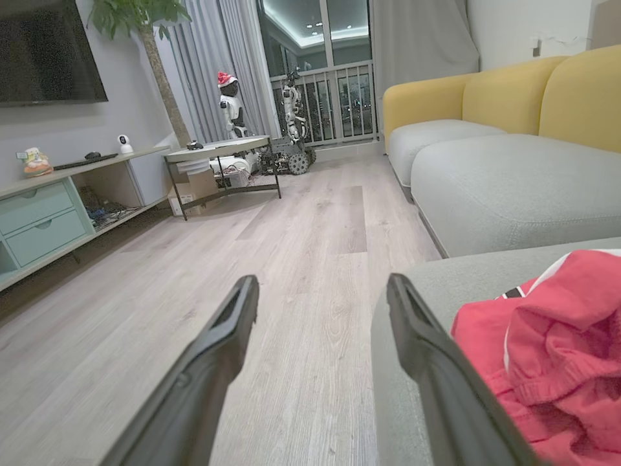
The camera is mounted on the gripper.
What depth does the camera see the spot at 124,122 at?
2.46 meters
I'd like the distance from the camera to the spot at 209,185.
2.46 meters
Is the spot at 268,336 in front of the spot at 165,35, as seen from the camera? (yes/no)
yes
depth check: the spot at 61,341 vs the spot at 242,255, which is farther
the spot at 242,255
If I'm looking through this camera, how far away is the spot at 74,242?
1.64 meters
